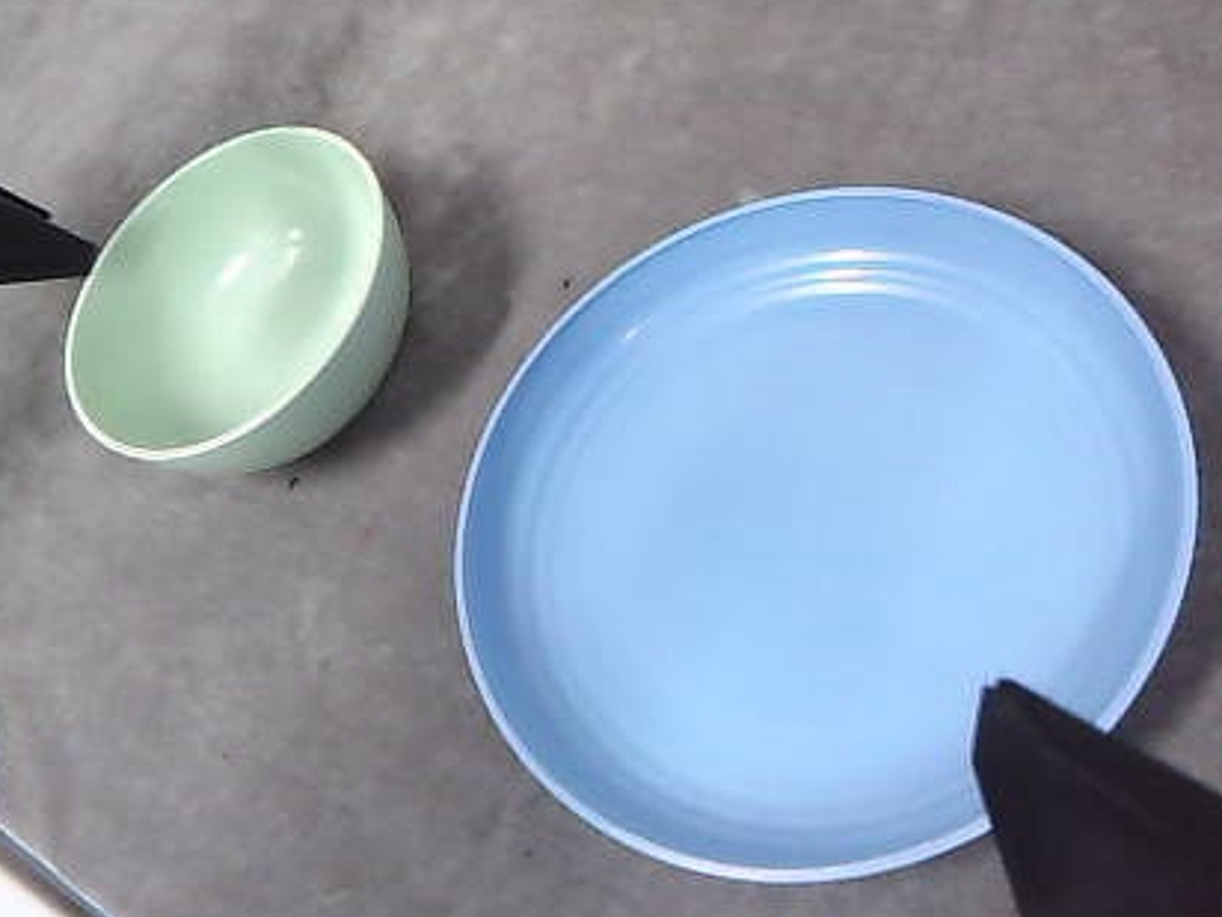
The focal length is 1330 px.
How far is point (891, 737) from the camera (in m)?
0.34
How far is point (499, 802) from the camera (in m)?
0.39
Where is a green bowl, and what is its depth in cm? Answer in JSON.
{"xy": [241, 292], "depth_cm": 53.7}
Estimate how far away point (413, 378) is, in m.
0.48
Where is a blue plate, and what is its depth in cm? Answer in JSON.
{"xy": [831, 526], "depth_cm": 37.1}
